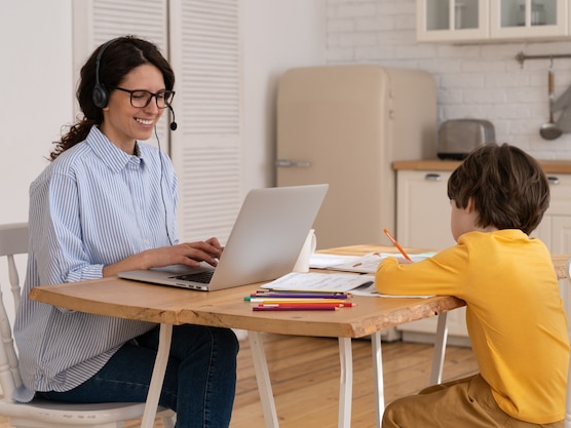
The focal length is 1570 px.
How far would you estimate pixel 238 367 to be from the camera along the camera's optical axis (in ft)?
22.3

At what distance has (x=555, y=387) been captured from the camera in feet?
10.7

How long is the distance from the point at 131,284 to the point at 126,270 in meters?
0.18

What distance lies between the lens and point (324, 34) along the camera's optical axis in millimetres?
8779

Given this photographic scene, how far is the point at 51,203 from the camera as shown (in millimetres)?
3452

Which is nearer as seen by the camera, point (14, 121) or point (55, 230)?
point (55, 230)

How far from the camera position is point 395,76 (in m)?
7.69

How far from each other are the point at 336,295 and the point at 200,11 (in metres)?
4.34

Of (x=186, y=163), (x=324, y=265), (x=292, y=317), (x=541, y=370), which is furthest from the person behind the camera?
(x=186, y=163)

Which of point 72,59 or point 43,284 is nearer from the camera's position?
point 43,284

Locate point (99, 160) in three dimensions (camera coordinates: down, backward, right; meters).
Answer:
(-0.13, -3.71, -0.44)

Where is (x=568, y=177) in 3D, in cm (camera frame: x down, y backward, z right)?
(-16, -696, 126)

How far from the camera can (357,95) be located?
299 inches

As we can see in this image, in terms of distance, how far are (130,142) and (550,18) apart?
3858 mm

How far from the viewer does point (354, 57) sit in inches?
341

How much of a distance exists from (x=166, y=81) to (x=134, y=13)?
280 centimetres

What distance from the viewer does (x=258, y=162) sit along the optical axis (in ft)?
26.4

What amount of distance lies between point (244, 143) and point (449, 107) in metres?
1.16

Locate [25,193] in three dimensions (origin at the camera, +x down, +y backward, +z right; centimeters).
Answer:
(-8, -614, -102)

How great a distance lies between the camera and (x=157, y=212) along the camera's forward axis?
13.1 feet

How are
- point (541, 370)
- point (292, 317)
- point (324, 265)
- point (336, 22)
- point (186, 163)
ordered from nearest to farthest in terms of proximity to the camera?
point (292, 317) < point (541, 370) < point (324, 265) < point (186, 163) < point (336, 22)

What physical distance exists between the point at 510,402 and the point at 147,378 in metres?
0.79

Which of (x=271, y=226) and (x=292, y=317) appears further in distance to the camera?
(x=271, y=226)
